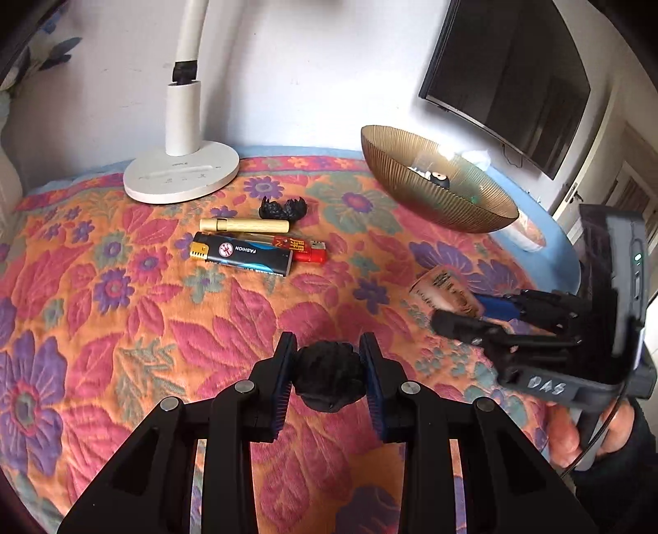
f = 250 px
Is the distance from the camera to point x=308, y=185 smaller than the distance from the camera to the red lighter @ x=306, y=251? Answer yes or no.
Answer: no
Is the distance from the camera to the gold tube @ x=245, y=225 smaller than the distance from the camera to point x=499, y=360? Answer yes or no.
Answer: no
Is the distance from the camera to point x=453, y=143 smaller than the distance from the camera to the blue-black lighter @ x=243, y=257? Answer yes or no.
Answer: no
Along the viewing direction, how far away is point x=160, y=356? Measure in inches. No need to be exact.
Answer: Roughly 5 in.
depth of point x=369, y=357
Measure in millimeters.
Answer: About 97 mm from the camera.
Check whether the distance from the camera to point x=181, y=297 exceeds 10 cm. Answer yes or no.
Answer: yes
